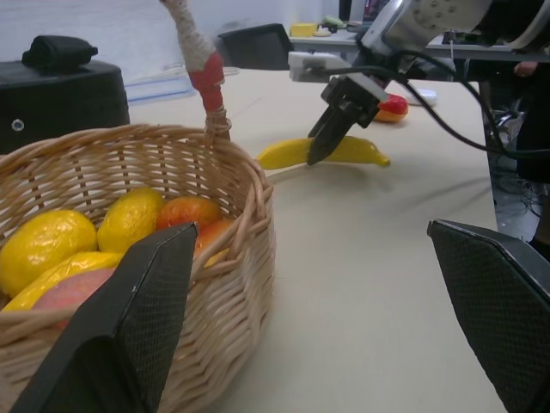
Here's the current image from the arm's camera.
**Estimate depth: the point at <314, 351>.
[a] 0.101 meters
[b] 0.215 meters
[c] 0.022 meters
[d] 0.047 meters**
[b]

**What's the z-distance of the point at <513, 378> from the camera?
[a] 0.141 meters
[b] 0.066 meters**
[b]

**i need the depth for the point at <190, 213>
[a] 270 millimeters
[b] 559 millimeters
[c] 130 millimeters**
[a]

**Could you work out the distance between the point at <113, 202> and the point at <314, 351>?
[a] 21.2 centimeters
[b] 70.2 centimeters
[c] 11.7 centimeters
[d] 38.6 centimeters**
[a]

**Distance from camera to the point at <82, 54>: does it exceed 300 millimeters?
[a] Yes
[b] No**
[a]

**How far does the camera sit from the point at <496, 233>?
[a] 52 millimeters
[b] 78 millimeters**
[b]

